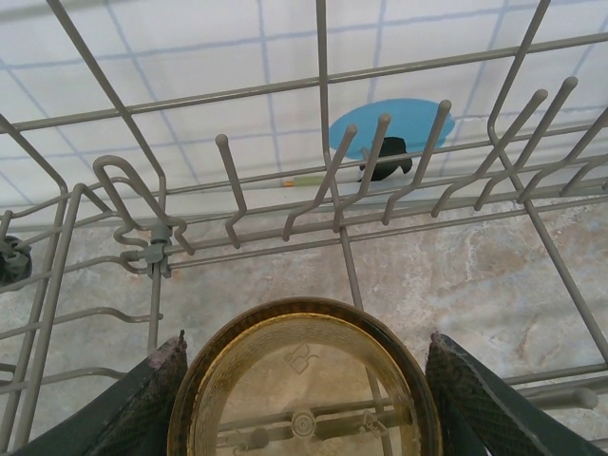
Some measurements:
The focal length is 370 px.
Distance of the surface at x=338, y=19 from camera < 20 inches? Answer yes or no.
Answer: Yes
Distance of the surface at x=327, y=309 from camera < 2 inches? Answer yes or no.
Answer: No
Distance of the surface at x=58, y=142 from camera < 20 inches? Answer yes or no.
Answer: Yes
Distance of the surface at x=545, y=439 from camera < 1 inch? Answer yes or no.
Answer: No
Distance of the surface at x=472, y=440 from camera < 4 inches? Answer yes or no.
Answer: Yes
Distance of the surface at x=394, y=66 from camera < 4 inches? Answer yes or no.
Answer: No
